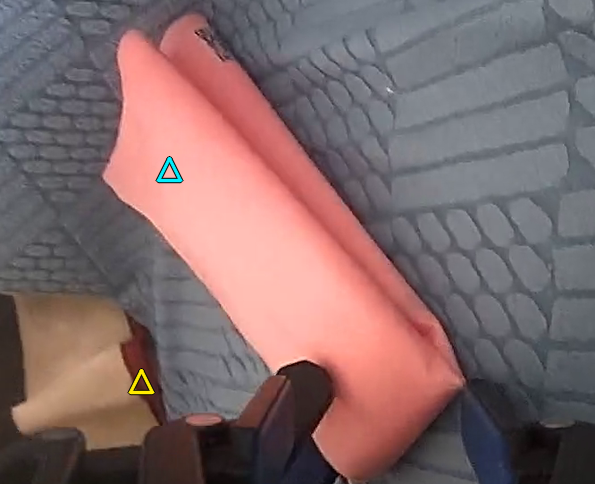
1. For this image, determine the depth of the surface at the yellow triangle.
About 345 mm.
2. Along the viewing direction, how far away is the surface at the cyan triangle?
About 229 mm.
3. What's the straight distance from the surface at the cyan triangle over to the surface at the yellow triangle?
About 157 mm.
